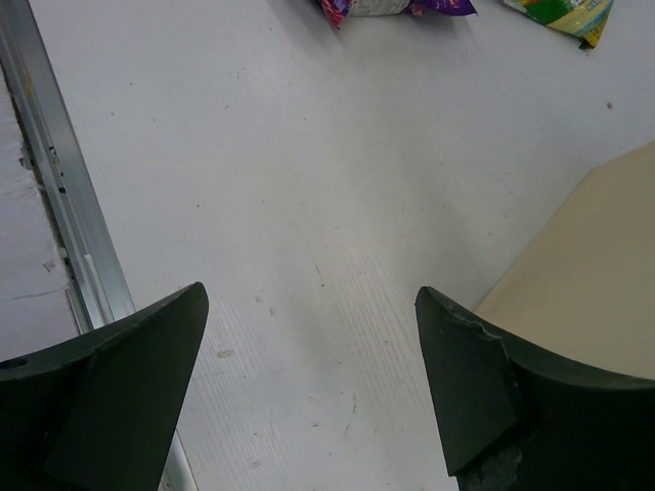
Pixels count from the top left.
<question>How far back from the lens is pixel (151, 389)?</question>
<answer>10.5 centimeters</answer>
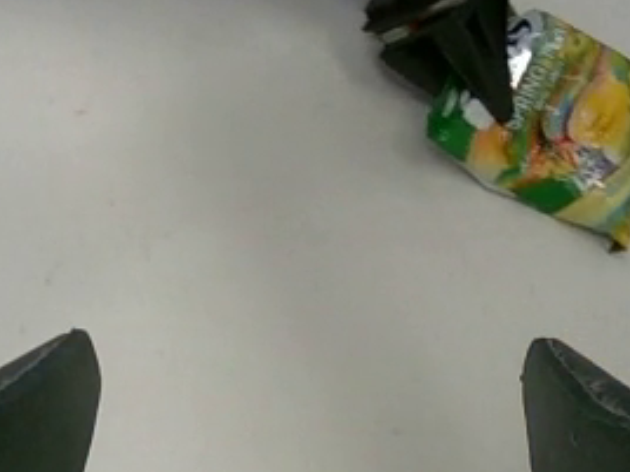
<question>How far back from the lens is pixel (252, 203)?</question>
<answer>55.0 centimeters</answer>
